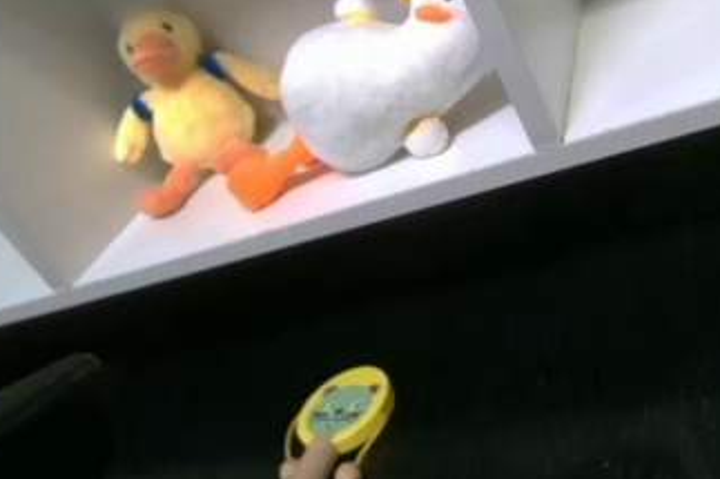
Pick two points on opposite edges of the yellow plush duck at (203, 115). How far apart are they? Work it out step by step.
True span ≈ 8.4 cm
Edge pixels: (125, 112), (252, 117)
Span in pixels = √((252 - 125)² + (117 - 112)²) = 127 px
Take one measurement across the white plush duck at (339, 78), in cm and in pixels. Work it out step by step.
True span ≈ 7.4 cm
Edge pixels: (318, 29), (378, 166)
Span in pixels = √((378 - 318)² + (166 - 29)²) = 150 px
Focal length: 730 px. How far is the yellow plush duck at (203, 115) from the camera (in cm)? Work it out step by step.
Distance from the camera = focal length · true span / span in pixels = 730 · 8.4 / 127 = 48.3 cm
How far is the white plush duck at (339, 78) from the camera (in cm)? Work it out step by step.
Distance from the camera = focal length · true span / span in pixels = 730 · 7.4 / 150 = 36.0 cm
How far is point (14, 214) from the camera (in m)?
0.414
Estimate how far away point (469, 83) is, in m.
0.348
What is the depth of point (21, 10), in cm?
45.4
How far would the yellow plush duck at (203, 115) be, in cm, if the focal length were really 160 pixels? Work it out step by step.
Distance from the camera = focal length · true span / span in pixels = 160 · 8.4 / 127 = 10.6 cm
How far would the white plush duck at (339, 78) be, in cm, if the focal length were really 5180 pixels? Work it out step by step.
Distance from the camera = focal length · true span / span in pixels = 5180 · 7.4 / 150 = 255.5 cm
